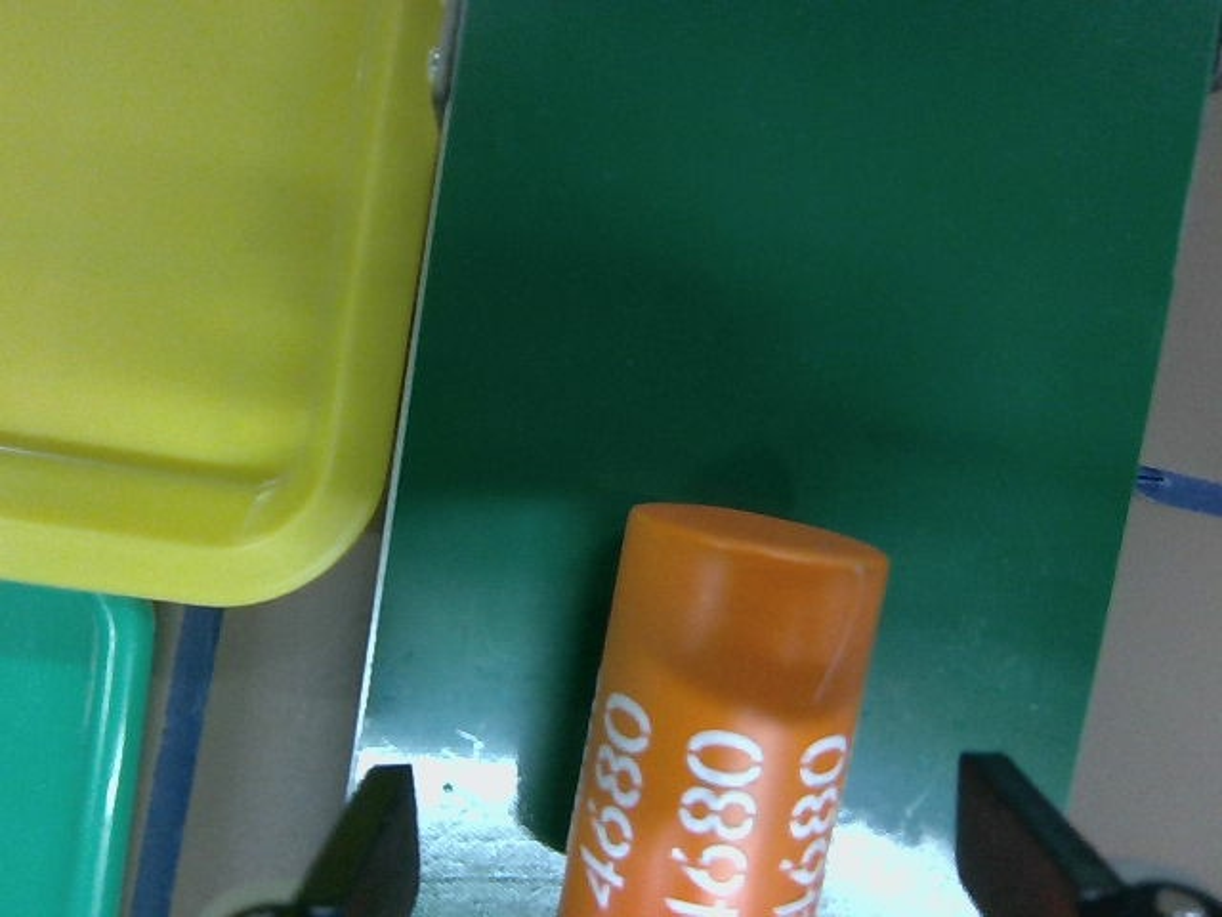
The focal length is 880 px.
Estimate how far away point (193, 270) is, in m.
0.213
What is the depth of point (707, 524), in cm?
13.9
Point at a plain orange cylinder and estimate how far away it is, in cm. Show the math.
Pixel: (745, 612)
Endpoints: (595, 703), (850, 751)
Size in pixels = sqrt((850 - 595)^2 + (751 - 703)^2) = 259 px
Real size ≈ 4.1 cm
Depth = focal length * real size / size in pixels = 880 * 4.1 / 259 = 13.9 cm
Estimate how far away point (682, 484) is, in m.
0.167
